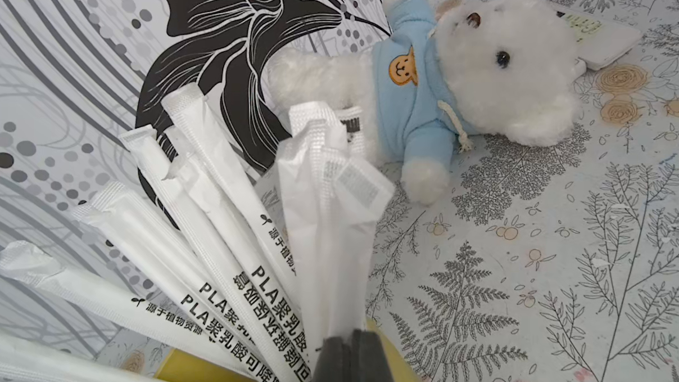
> if the hand moves 10 centimeters straight ahead, does it still fall short of the teddy
Answer in JSON.
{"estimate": true}
> if the hand moves 50 centimeters straight ahead, does it still fall short of the blue shirt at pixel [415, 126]
Answer in JSON.
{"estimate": false}
> I'm aiming for the teddy: left or right from here? Answer in JSON.
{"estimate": "right"}
